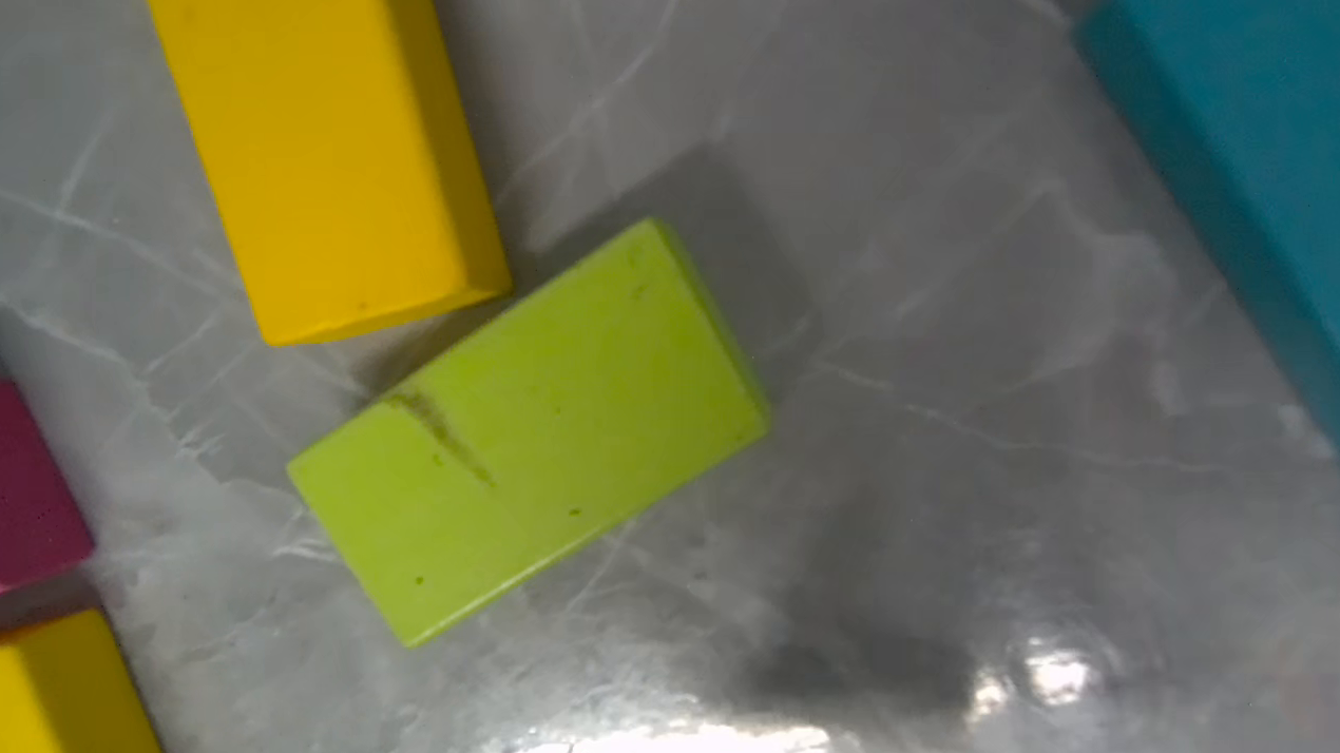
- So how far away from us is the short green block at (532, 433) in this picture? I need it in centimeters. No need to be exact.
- 9 cm
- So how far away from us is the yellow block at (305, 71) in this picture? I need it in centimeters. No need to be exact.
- 9 cm
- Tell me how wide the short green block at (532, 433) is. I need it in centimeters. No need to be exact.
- 3 cm
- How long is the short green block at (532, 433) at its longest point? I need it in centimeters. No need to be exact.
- 6 cm
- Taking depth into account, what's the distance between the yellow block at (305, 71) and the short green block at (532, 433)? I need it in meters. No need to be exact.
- 0.05 m
